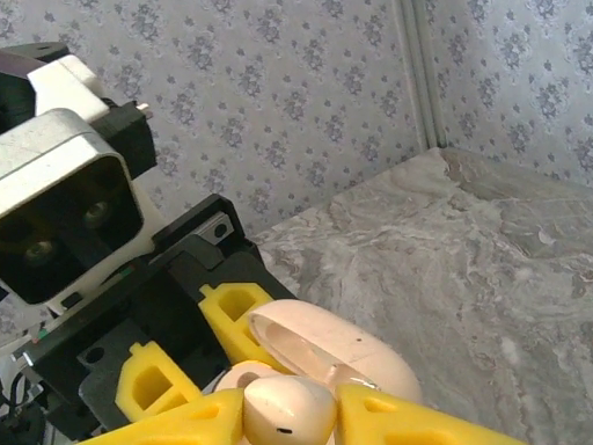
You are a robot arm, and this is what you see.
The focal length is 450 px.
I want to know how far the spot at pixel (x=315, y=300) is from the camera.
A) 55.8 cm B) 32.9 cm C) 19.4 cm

A

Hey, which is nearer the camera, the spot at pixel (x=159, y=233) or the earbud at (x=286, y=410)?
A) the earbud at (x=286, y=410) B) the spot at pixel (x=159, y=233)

A

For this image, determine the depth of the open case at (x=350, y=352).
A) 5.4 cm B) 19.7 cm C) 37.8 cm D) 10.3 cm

D

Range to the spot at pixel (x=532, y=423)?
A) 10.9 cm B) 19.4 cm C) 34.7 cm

C

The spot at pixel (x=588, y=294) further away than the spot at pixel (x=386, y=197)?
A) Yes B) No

B

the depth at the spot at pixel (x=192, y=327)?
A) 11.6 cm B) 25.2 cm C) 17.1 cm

C

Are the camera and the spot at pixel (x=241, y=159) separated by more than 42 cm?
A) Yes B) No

A

